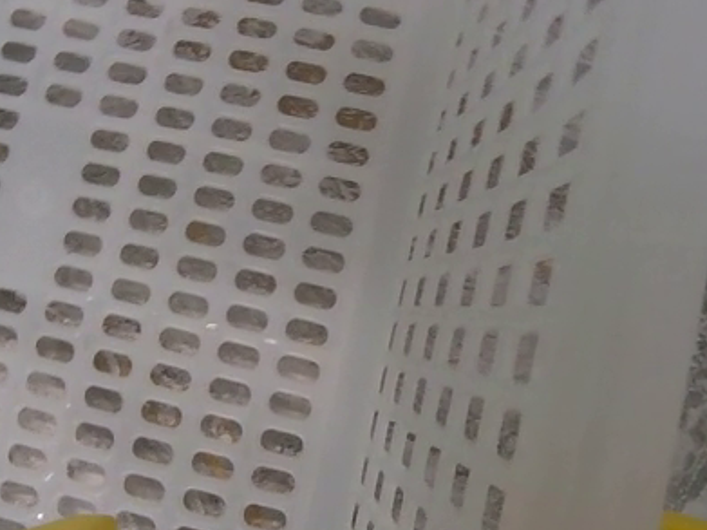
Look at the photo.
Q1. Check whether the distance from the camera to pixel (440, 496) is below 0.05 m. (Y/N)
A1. N

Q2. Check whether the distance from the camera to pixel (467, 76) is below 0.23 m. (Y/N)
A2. Y

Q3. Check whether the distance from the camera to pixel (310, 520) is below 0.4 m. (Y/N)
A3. Y

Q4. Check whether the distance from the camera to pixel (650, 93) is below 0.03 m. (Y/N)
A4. N

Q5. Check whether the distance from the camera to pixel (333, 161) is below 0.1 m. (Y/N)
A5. N

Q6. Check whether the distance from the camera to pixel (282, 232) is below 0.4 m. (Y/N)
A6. Y

